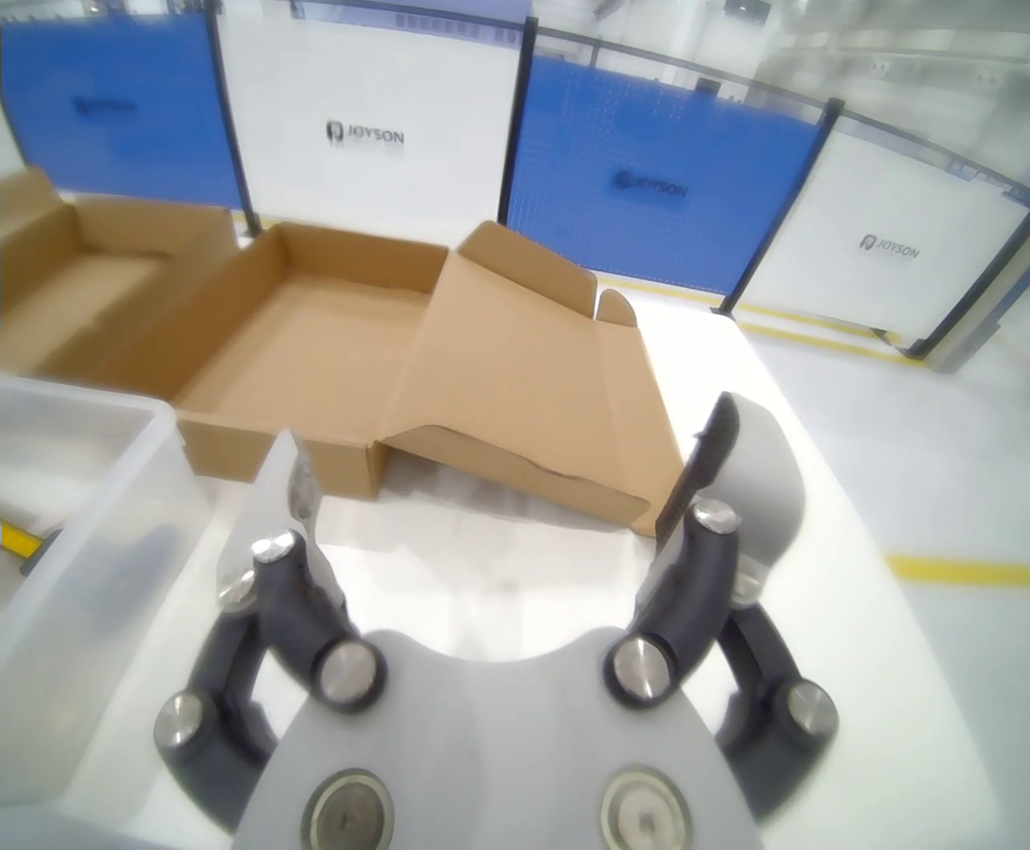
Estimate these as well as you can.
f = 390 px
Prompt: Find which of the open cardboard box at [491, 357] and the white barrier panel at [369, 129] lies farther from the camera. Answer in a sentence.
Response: Of the two, the open cardboard box at [491, 357] and the white barrier panel at [369, 129], the farther is the white barrier panel.

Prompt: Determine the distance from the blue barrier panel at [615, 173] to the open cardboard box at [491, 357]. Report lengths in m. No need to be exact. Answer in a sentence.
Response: From the blue barrier panel at [615, 173] to the open cardboard box at [491, 357] it is 2.09 m.

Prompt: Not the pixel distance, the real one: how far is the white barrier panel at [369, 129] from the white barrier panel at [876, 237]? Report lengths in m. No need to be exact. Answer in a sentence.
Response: The direct distance between the white barrier panel at [369, 129] and the white barrier panel at [876, 237] works out to 2.93 m.

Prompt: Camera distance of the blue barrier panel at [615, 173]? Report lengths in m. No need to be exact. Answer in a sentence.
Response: Relative to the camera, the blue barrier panel at [615, 173] sits at a depth of 1.97 m.

